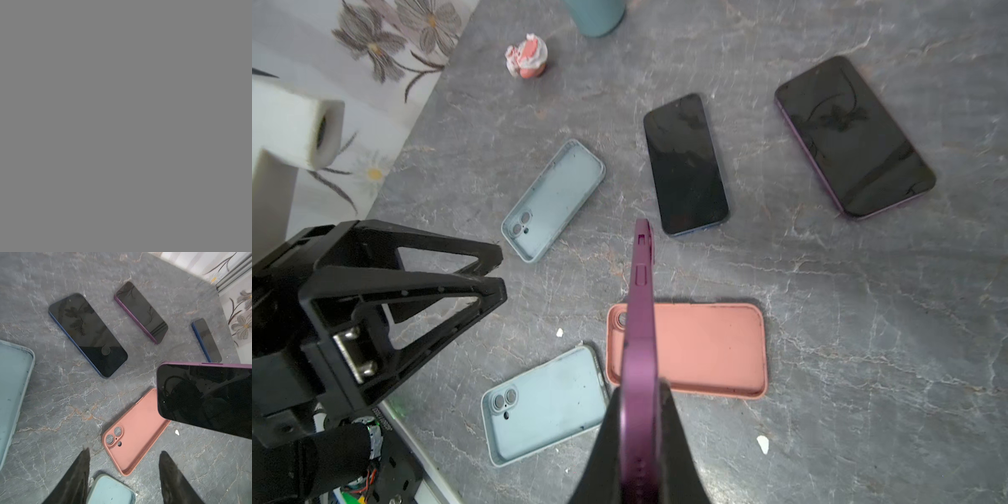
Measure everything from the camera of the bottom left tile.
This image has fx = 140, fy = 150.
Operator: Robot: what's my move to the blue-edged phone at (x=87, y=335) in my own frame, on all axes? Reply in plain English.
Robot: I'd say 6.2 cm to the left, 3.7 cm up and 19.1 cm forward.
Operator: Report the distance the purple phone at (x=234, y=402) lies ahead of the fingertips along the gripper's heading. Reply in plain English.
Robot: 4.5 cm.
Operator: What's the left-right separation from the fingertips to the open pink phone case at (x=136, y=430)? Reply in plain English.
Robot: 2.4 cm to the right, roughly.
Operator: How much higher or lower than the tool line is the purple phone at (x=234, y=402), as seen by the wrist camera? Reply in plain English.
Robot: Offset is 0.8 cm up.
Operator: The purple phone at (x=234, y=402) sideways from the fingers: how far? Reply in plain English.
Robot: Approximately 10.5 cm to the right.
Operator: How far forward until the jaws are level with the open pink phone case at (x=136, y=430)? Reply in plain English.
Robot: 12.6 cm or so.
